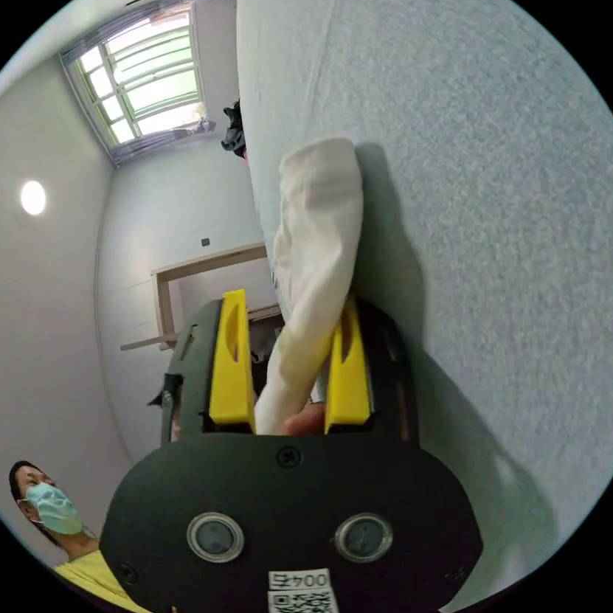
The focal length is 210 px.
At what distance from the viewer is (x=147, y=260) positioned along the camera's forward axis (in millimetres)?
2587

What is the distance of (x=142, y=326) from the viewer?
95.01 inches

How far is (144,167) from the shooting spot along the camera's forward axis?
2.766 m

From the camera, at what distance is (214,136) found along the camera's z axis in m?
3.220

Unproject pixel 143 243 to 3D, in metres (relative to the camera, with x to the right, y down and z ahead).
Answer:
(-2.620, -1.021, 2.599)

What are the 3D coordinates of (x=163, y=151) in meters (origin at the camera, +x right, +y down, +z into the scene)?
(-2.932, -3.246, 2.913)

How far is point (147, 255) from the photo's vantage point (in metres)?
2.599

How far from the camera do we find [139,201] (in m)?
2.658

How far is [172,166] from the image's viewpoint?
2932 millimetres

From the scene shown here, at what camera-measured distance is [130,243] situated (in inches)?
99.38

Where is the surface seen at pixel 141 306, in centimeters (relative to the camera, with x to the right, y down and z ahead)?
(-242.7, 1.4, 244.9)

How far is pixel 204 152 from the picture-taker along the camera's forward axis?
3.136 m
